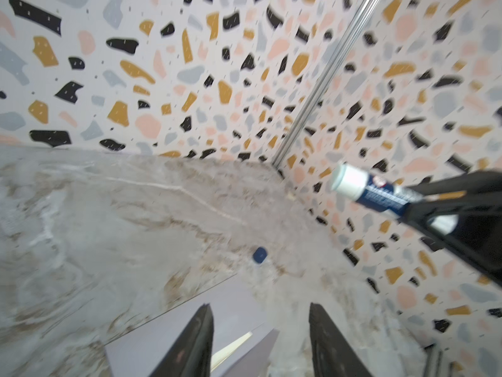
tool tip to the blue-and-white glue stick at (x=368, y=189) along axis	0.08 meters
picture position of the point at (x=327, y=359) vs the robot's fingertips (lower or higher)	lower
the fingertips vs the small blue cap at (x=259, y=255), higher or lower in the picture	lower
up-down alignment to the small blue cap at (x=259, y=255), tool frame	0.22 meters down
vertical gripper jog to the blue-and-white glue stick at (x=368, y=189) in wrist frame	0.02 meters up
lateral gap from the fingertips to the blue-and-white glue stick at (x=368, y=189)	0.08 meters to the right
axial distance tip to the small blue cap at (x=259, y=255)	0.29 meters
